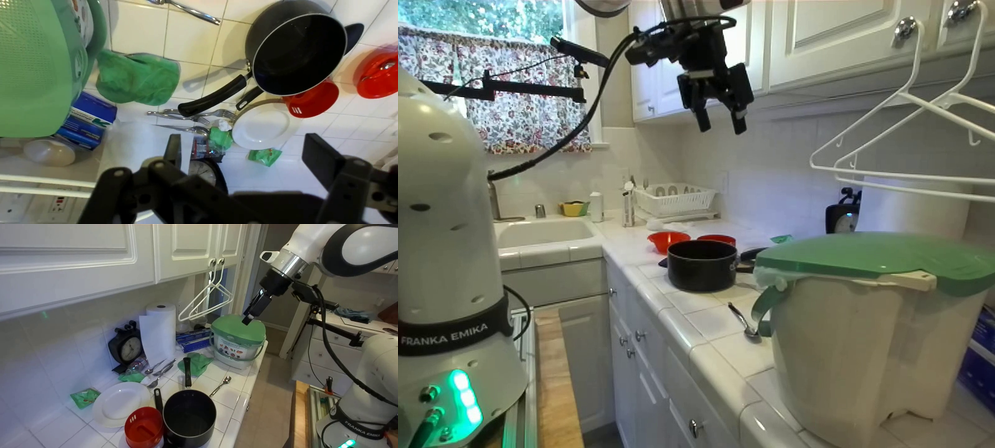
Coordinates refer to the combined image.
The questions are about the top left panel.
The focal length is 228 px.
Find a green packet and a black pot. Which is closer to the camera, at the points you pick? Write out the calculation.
Green packet: pixel (264, 156), depth ≈ 76.4 cm
Black pot: pixel (298, 52), depth ≈ 53.0 cm
Compare the depths: 53.0 < 76.4
Closer to the camera: black pot
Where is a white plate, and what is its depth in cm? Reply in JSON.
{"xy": [262, 125], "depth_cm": 68.9}
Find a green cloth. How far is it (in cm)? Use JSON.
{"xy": [139, 79], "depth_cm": 53.9}
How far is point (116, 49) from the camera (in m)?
0.50
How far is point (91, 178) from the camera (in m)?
0.68
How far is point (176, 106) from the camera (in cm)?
63.4
